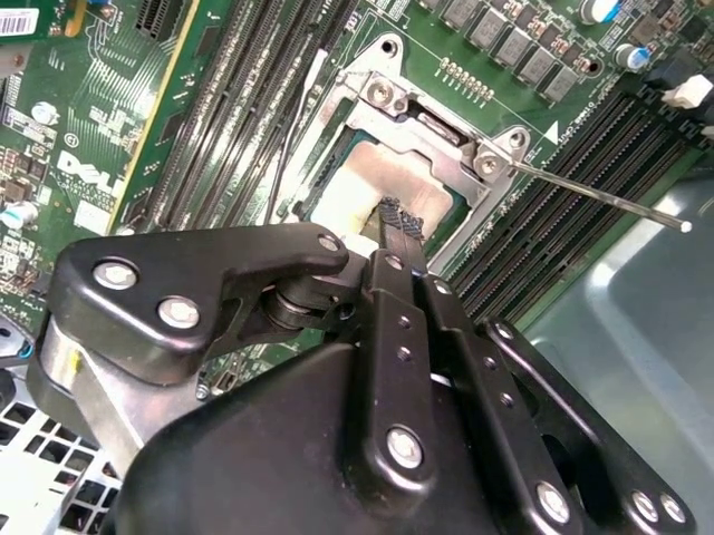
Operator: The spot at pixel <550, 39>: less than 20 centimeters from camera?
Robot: Yes.
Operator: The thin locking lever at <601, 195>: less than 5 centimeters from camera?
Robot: No.
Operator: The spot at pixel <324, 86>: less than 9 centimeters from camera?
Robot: No.
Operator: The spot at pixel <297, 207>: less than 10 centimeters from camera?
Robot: No.
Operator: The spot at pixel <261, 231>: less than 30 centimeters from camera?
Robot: Yes.
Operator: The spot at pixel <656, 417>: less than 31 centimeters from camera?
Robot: Yes.
